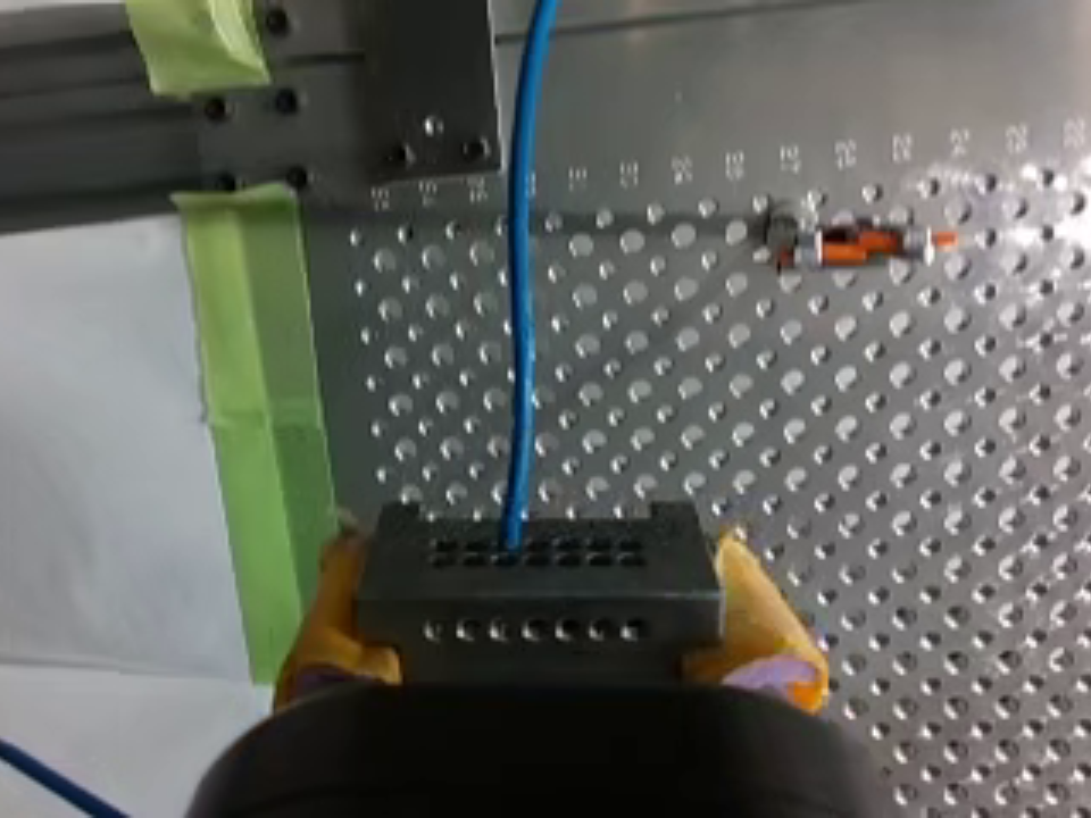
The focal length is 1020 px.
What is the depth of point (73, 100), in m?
0.425
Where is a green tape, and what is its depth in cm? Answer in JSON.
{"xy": [240, 226], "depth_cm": 42.1}
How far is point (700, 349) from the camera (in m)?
0.405
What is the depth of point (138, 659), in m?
0.474
